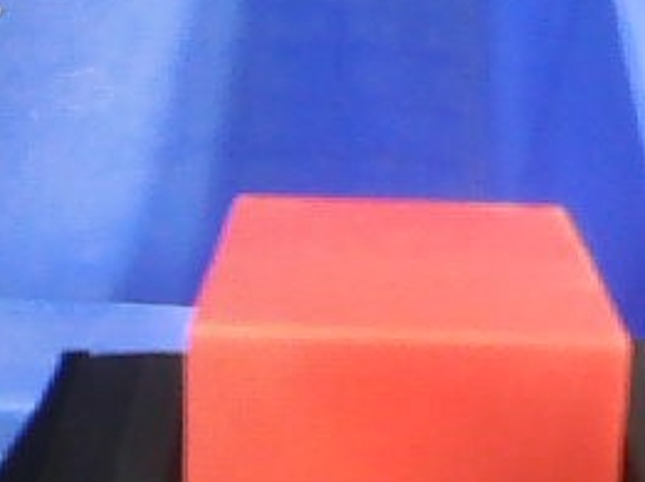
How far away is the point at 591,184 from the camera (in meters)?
0.294

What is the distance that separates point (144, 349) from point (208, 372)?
11.8 cm

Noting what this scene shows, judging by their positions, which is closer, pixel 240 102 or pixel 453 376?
pixel 453 376

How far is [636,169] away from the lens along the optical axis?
25.1cm

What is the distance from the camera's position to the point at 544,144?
0.363 meters

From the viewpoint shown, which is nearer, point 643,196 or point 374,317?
point 374,317

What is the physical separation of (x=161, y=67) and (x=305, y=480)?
0.401 m

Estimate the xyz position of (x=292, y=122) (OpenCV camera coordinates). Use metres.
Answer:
(-0.011, -0.045, 0.467)

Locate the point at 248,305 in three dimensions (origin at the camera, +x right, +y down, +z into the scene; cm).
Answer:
(-0.6, 0.5, 9.6)

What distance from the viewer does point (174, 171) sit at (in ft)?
1.471

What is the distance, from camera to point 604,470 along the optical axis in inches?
3.91

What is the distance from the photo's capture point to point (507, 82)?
449 mm

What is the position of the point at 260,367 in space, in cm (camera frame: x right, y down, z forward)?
(-0.5, 0.9, 9.4)

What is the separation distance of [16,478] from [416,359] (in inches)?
1.24

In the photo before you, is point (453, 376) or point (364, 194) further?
point (364, 194)

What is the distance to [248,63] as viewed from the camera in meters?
0.488

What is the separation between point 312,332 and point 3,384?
4.92 inches

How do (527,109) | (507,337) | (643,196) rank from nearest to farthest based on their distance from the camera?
(507,337), (643,196), (527,109)

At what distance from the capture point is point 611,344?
3.76 inches

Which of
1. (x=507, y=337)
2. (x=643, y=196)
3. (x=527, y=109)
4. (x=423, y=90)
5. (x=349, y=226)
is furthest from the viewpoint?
(x=423, y=90)

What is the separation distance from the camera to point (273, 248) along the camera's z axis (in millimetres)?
109

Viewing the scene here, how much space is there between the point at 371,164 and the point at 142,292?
9.9cm

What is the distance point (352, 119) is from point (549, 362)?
1.247ft
